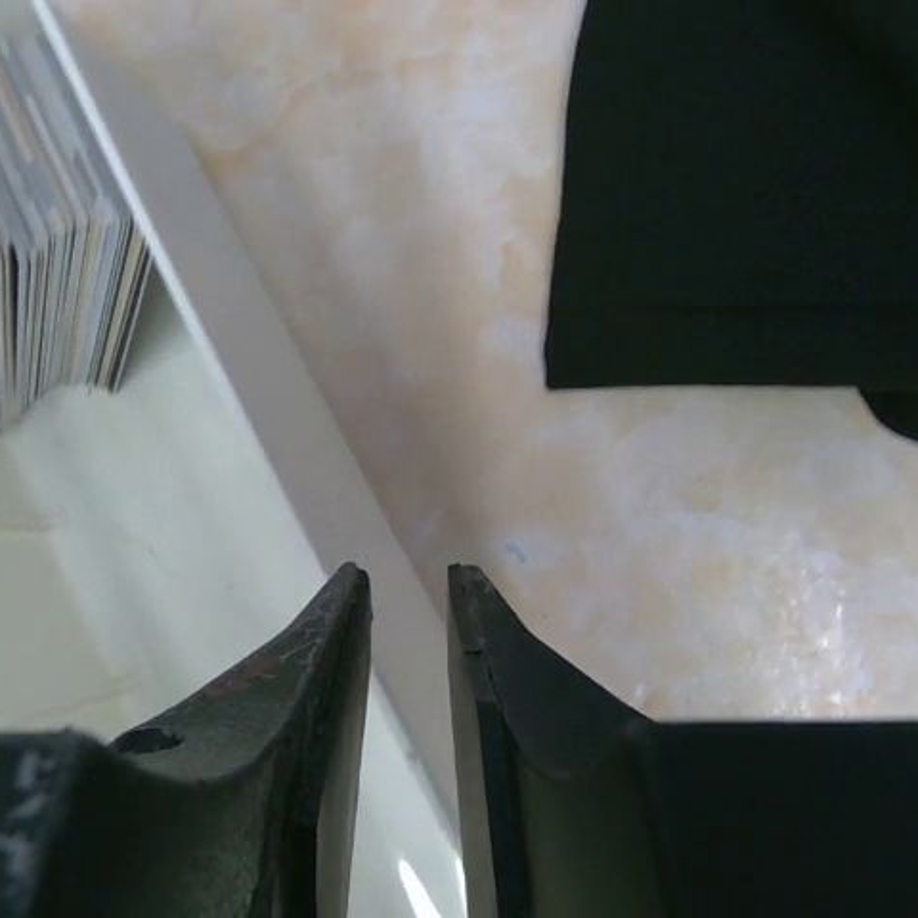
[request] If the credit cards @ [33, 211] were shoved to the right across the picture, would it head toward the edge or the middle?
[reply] The middle
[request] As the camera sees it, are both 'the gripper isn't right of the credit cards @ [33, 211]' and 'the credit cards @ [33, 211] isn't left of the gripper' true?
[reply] No
